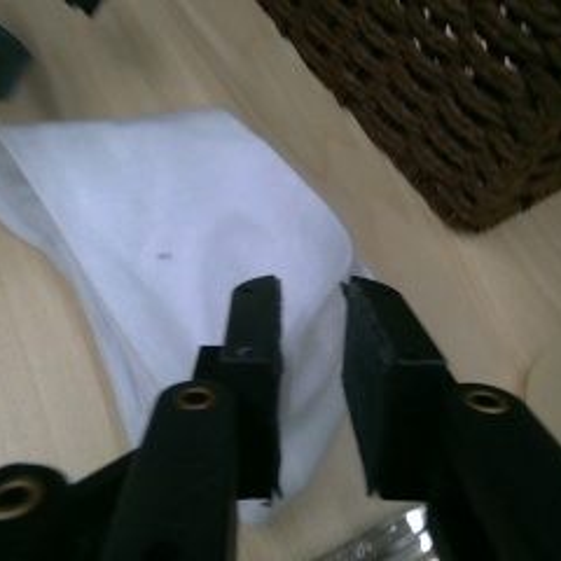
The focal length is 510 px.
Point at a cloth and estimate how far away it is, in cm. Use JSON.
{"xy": [160, 204], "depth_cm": 17.4}
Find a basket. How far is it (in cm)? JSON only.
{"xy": [501, 92], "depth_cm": 15.8}
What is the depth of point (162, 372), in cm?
14.3
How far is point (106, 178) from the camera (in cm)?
17.6
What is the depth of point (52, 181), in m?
0.17
